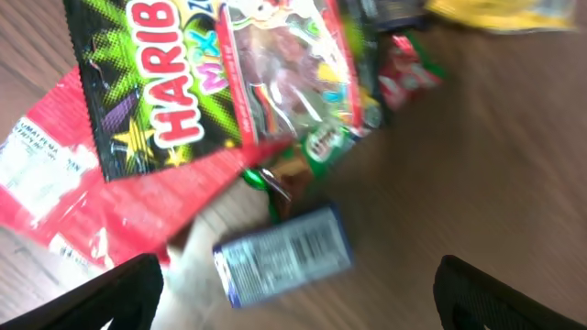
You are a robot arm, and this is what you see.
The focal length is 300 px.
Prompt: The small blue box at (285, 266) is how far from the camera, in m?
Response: 0.172

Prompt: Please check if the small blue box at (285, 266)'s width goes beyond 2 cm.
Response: Yes.

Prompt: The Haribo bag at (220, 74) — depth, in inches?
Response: 6.1

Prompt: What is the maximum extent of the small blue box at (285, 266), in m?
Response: 0.076

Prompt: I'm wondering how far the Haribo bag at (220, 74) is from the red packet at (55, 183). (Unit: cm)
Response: 9.2

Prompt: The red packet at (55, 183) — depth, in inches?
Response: 5.3

